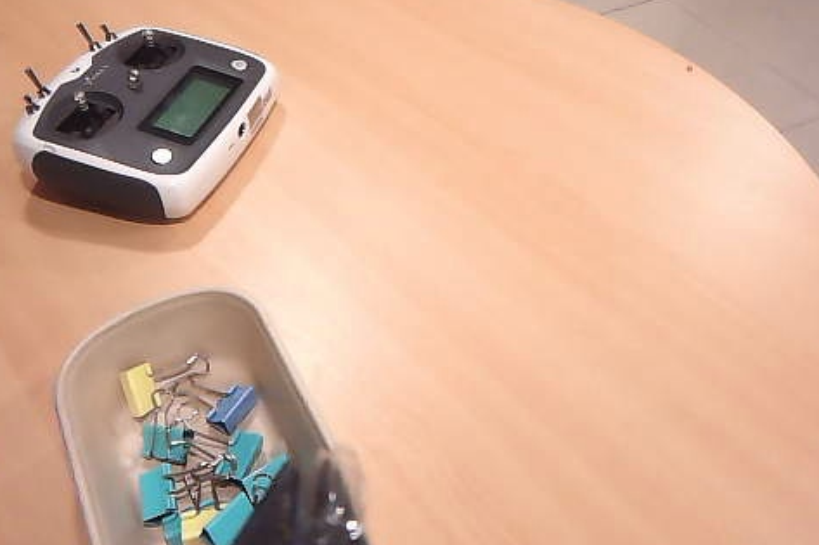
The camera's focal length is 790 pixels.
Operator: If the stray yellow clip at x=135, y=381 were shoved to the right across the picture, would it head toward the middle or the edge?
Robot: The middle
Operator: If the stray yellow clip switched sides relative to the gripper, would it end up on the camera's left?
Robot: No
